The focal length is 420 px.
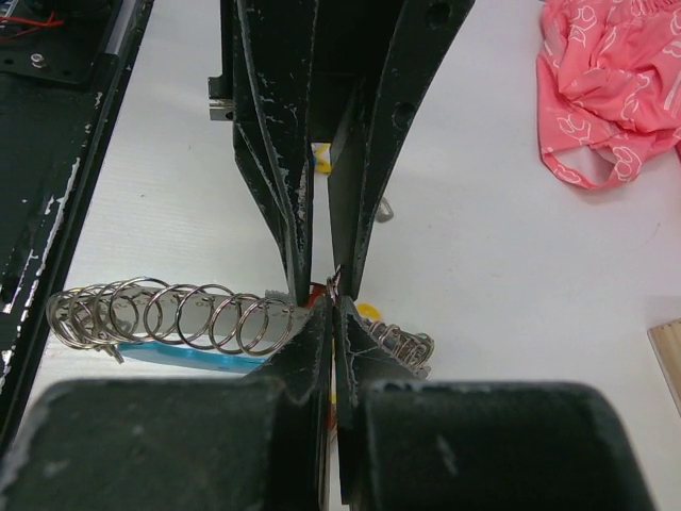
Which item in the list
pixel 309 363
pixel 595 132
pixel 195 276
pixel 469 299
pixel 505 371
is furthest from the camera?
pixel 595 132

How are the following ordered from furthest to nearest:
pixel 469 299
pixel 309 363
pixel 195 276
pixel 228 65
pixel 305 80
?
pixel 469 299, pixel 195 276, pixel 228 65, pixel 305 80, pixel 309 363

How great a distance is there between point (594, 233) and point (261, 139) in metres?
0.385

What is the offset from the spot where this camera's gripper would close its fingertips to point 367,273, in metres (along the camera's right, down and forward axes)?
(0.023, -0.004, 0.178)

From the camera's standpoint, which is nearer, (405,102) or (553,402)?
(553,402)

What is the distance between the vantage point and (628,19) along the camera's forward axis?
494mm

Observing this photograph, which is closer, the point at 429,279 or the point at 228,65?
the point at 228,65

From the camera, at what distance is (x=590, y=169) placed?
453 millimetres

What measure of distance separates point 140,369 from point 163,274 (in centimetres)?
6.5

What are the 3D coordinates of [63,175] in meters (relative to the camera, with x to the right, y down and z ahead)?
(-0.199, -0.059, 0.296)

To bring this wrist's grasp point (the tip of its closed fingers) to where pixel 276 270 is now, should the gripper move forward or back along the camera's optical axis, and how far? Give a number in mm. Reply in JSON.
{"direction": "forward", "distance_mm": 158}

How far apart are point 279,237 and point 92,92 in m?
0.265

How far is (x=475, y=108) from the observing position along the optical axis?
458 mm

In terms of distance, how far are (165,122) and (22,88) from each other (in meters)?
0.105

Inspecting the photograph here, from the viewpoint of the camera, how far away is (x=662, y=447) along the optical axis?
0.325m

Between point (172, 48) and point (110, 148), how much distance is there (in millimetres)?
129

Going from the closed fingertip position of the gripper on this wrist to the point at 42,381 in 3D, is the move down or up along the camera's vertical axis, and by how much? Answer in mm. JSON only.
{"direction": "down", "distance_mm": 55}

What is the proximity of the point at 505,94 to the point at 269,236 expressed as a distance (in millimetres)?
347

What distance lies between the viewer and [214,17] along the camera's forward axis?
0.414 metres

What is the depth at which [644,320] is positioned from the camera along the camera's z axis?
38.1cm

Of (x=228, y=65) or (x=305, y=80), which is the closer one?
(x=305, y=80)

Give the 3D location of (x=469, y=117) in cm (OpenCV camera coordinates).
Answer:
(14.0, -15.0, 44.7)

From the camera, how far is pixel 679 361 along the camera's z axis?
0.346 meters

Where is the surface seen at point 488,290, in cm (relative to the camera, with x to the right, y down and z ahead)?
(12.6, 2.8, 35.0)

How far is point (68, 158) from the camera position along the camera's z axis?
0.994 feet

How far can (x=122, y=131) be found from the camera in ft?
1.074

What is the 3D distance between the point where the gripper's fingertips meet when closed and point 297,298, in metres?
0.020
